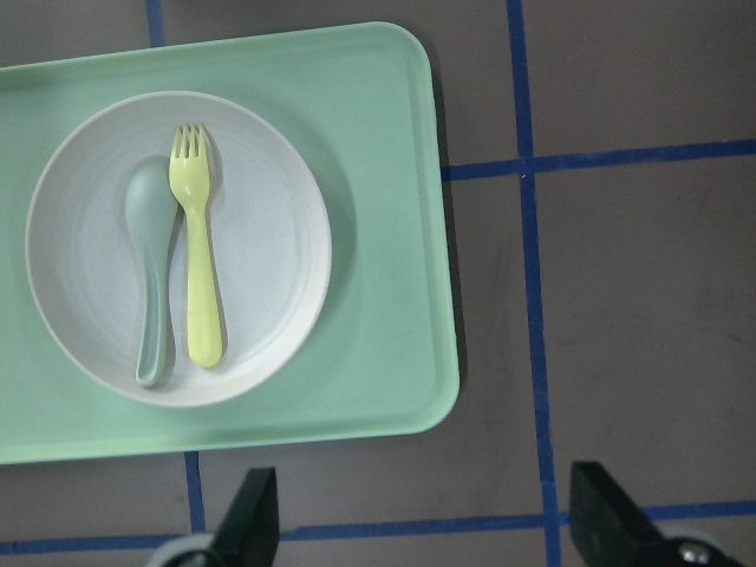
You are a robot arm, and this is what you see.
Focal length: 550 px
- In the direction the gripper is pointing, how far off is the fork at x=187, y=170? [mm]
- Approx. 208 mm
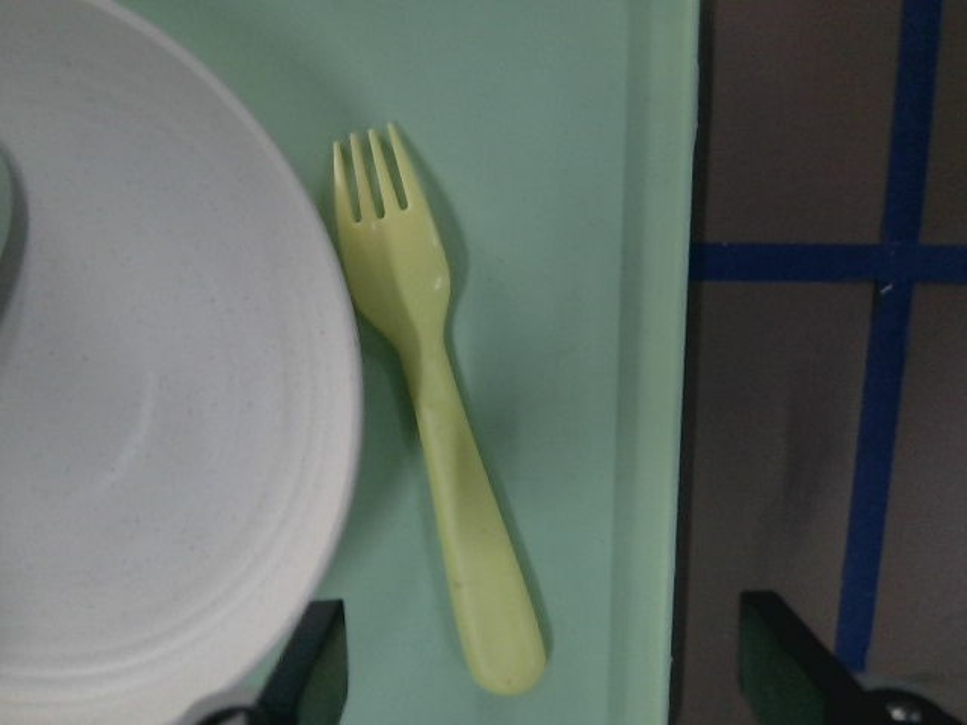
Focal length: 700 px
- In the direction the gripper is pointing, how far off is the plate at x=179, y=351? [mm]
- Approx. 33 mm
